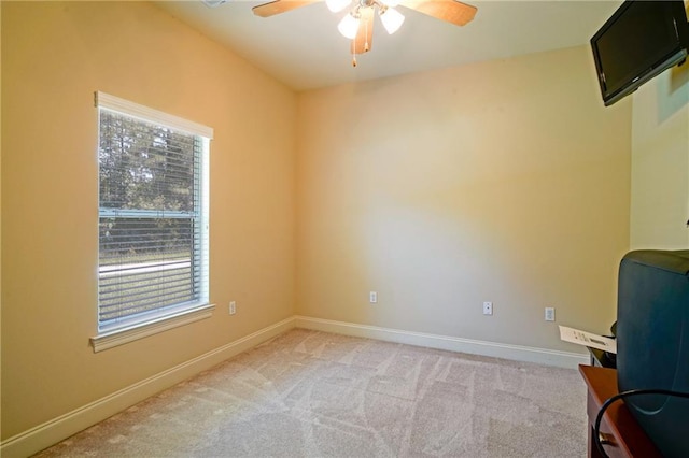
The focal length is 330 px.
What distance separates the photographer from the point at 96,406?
203 cm

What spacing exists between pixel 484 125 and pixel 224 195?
2.47m

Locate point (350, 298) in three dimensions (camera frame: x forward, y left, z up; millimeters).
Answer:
(3697, -66, -770)

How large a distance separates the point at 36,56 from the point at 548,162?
11.9 ft

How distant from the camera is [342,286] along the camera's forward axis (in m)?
3.74

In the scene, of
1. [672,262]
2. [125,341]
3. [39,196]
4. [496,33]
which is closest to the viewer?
[672,262]

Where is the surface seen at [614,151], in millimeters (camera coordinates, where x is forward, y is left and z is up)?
(2711, -2192, 635)

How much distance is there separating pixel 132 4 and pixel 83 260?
5.57 feet

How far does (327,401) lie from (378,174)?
2.23 meters

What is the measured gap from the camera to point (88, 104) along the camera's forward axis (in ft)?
6.56

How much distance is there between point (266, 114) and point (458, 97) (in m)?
1.92

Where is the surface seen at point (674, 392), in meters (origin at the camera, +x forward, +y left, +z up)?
(0.68, -0.67, -0.34)

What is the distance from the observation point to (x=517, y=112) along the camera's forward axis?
3004mm

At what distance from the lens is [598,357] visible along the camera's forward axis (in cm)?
152

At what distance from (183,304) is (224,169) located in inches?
47.1

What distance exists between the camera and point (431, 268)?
3.33m

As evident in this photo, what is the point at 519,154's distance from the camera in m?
3.01

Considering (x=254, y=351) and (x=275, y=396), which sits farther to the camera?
(x=254, y=351)

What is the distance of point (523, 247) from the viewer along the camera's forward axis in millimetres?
3002

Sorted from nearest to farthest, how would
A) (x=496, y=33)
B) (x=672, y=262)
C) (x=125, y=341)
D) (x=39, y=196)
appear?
(x=672, y=262)
(x=39, y=196)
(x=125, y=341)
(x=496, y=33)

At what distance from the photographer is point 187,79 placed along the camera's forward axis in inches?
103

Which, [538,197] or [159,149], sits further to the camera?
[538,197]

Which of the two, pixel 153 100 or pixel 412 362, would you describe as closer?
pixel 153 100
